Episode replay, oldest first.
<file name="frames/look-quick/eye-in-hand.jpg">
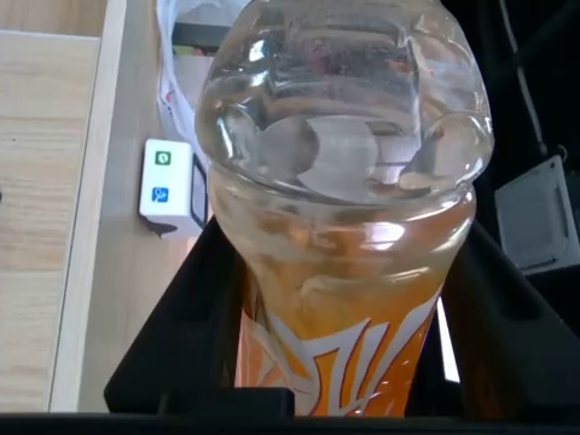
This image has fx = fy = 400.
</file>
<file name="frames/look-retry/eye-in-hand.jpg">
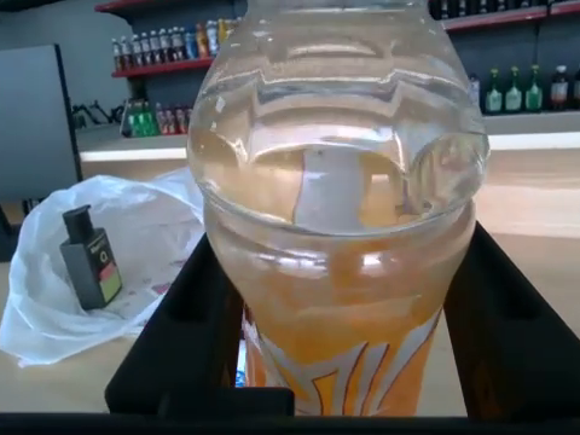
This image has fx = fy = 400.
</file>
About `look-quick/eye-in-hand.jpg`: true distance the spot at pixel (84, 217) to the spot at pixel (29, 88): 139 mm.
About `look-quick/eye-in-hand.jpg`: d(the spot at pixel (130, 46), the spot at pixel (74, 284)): 262 mm.
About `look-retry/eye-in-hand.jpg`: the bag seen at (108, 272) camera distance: 597 mm.
